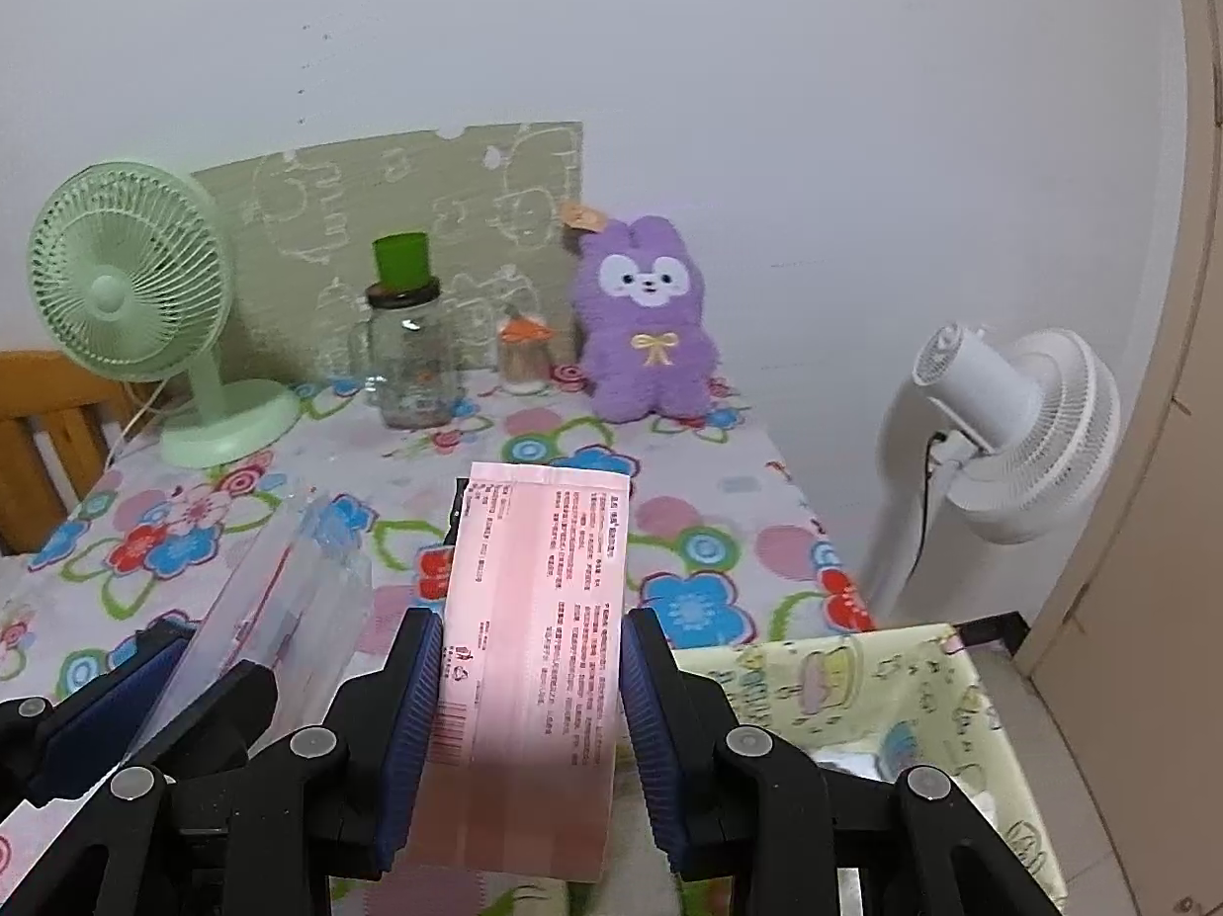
the purple plush width (real):
4.7 inches
viewer distance to the purple plush:
21.9 inches
